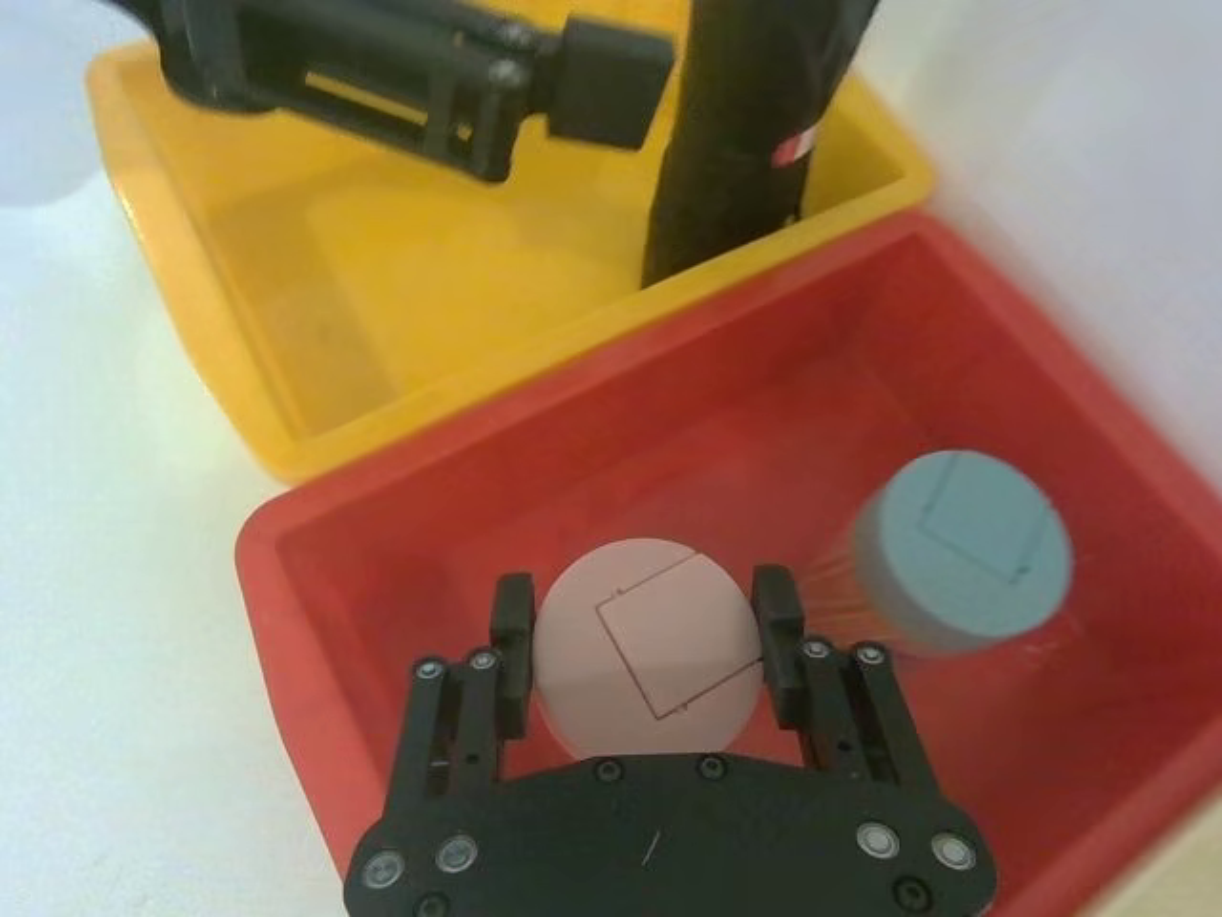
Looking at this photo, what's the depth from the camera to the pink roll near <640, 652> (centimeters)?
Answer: The camera is 16.5 centimeters from the pink roll near <640, 652>.
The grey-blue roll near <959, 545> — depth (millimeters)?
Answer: Its depth is about 185 millimeters.
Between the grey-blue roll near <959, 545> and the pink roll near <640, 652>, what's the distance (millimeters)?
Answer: Around 85 millimeters, point to point.
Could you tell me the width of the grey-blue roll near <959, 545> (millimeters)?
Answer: About 48 millimeters across.
